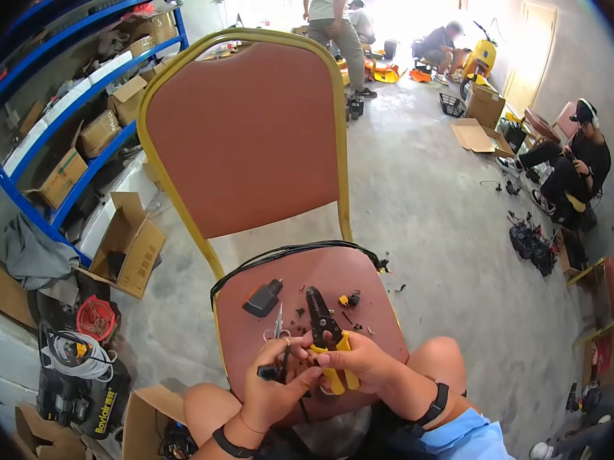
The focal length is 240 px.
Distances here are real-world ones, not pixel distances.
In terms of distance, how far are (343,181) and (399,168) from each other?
3.093 feet

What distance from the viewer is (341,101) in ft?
1.355

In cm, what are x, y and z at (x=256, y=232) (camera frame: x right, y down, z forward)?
(-25.3, 1.3, 115.6)

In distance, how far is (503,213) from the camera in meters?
1.092

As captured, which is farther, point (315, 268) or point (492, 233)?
point (492, 233)

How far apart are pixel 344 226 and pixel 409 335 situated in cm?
57.7

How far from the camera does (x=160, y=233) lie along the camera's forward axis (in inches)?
43.32

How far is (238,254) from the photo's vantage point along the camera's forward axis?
3.538 ft

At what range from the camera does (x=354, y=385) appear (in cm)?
27.4

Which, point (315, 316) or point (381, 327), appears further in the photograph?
point (381, 327)

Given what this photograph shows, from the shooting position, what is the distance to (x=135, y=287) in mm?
917

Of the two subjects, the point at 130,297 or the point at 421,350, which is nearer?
the point at 421,350

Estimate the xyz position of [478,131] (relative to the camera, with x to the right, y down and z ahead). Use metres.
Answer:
(1.485, -0.858, 1.513)

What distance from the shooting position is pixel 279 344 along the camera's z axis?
0.848 ft

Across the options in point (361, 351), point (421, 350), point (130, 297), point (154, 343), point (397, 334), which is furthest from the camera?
point (130, 297)

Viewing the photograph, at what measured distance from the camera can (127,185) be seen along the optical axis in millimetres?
1131

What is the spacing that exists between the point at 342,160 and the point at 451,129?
1.750 m

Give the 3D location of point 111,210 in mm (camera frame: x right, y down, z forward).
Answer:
(-1037, -112, 932)

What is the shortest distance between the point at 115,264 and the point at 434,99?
3.201 metres

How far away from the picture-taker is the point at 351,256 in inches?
21.97

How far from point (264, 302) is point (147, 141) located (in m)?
0.391

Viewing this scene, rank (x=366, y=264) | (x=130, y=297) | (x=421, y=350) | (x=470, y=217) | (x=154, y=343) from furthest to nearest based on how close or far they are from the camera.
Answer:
(x=470, y=217) → (x=130, y=297) → (x=154, y=343) → (x=366, y=264) → (x=421, y=350)

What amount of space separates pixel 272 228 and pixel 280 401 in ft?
3.239
